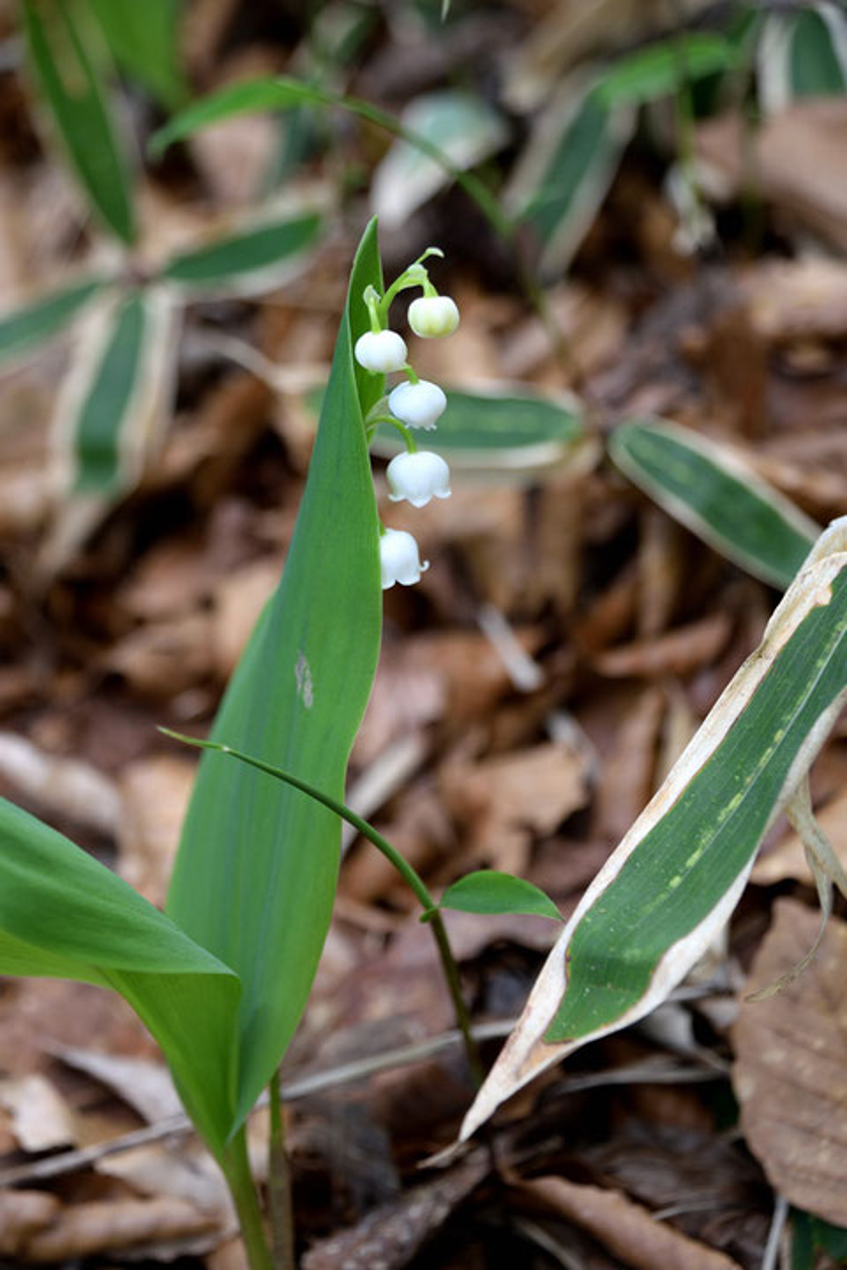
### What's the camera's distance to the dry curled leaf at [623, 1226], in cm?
37.7 centimeters

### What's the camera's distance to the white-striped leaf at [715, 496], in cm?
50.8 centimeters

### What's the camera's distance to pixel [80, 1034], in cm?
49.2 centimeters

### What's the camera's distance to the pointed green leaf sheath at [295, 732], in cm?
34.2 centimeters

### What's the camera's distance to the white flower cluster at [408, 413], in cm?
32.7 centimeters

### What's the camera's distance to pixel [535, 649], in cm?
57.9 centimeters

